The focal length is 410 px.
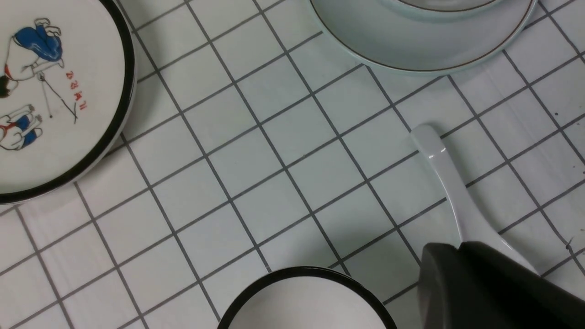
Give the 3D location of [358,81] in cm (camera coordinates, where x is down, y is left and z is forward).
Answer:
(-6.9, -5.0, 32.0)

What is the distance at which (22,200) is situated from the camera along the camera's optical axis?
0.290m

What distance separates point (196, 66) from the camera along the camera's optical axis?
0.327 m

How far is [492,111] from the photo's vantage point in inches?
12.30

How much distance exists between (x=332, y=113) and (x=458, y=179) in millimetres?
103

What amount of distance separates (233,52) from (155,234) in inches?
6.00

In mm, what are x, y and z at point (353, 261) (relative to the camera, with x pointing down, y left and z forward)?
(66, -43, 297)

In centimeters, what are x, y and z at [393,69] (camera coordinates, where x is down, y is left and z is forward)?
(-7.3, -7.2, 29.9)

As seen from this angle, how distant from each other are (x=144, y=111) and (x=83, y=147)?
5.2cm

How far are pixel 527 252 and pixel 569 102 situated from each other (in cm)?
11.9

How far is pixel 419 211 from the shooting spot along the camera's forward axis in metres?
0.301

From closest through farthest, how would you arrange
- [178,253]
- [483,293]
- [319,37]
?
[483,293]
[178,253]
[319,37]

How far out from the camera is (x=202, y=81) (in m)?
0.325

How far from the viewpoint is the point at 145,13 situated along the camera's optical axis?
1.100 feet

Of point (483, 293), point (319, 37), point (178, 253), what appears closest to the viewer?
point (483, 293)

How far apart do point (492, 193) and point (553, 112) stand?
0.257 feet

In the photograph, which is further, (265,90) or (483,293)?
(265,90)

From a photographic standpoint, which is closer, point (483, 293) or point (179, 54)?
point (483, 293)

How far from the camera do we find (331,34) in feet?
0.998

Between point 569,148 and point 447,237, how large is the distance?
113mm

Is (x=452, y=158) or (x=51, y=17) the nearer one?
(x=452, y=158)

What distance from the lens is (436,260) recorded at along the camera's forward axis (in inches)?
4.11

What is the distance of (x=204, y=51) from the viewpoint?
1.078ft
